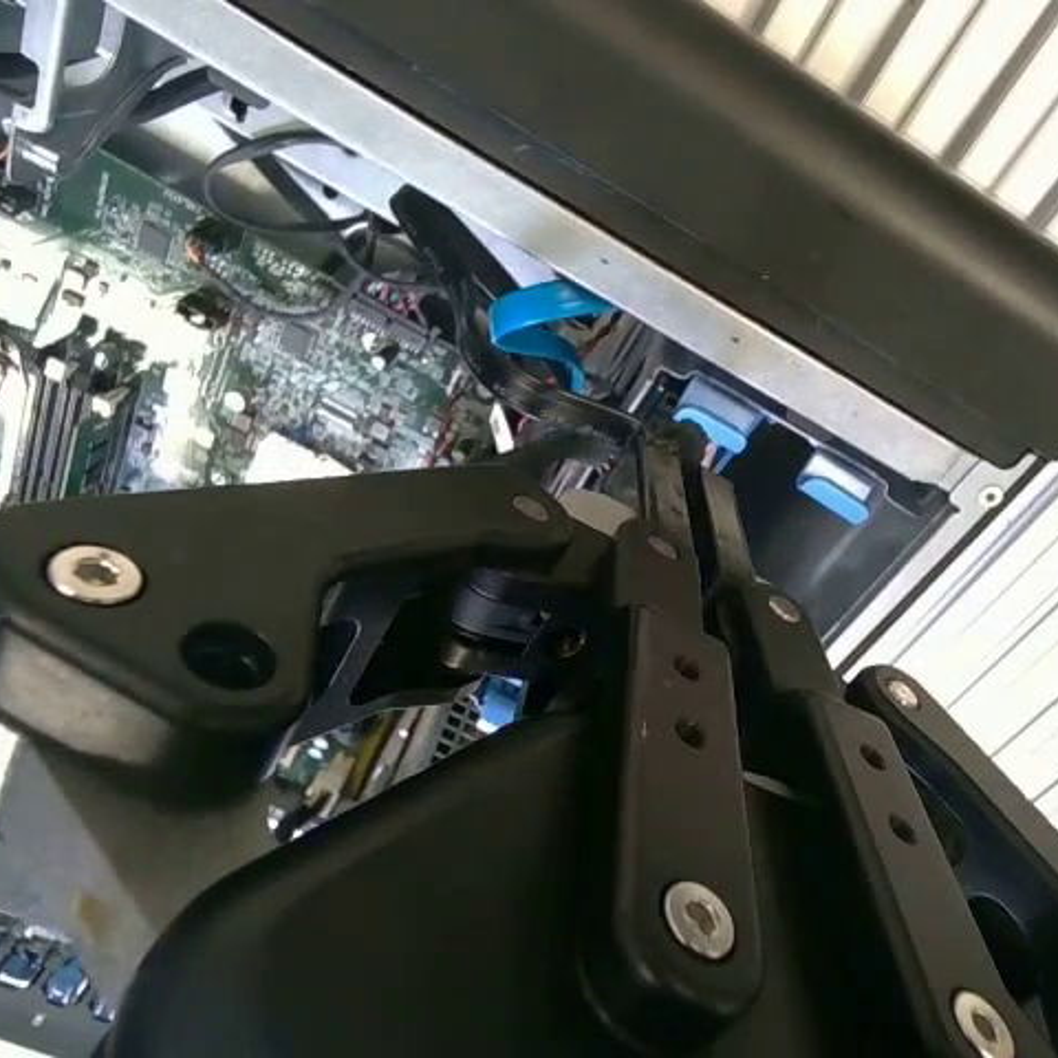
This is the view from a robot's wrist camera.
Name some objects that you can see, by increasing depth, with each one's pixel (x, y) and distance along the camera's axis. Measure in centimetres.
1. blue cable pull tab: [519, 320]; 17.7 cm
2. blue plastic clip: [728, 419]; 18.5 cm
3. blue plastic clip: [836, 486]; 18.7 cm
4. black cable: [117, 115]; 19.2 cm
5. black cable: [192, 87]; 20.1 cm
6. black cable: [258, 148]; 22.2 cm
7. black cable: [364, 270]; 31.3 cm
8. black cable: [256, 303]; 33.0 cm

